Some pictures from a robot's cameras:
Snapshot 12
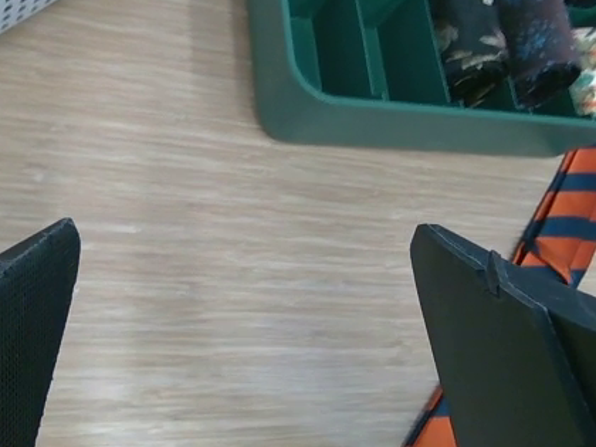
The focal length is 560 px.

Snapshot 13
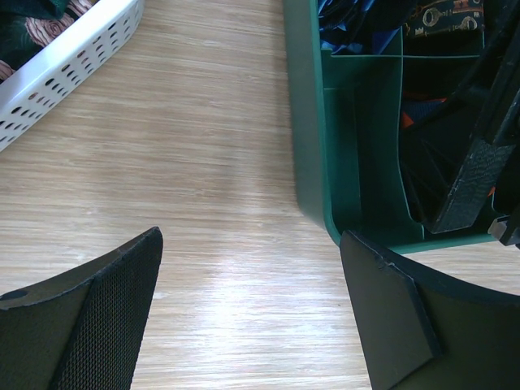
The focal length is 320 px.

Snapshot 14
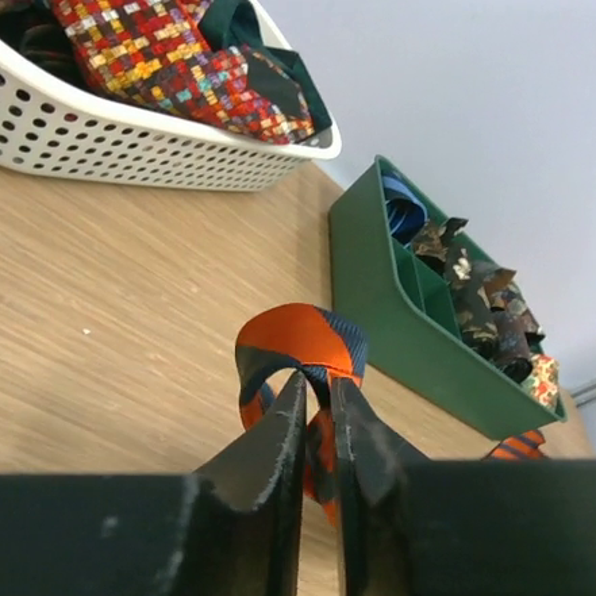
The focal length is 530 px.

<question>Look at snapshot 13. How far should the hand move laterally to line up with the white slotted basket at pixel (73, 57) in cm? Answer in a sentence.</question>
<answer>To be in line with the white slotted basket at pixel (73, 57), the fingertips should slide 8.4 centimeters to the left.</answer>
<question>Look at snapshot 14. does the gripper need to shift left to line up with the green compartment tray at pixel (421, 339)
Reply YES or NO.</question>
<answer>NO.</answer>
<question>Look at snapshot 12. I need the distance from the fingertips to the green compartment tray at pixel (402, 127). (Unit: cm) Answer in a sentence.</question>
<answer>Measured at the fingertips, my distance to the green compartment tray at pixel (402, 127) is 24.4 centimeters.</answer>
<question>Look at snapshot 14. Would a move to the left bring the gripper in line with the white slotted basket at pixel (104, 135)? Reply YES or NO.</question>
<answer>YES.</answer>
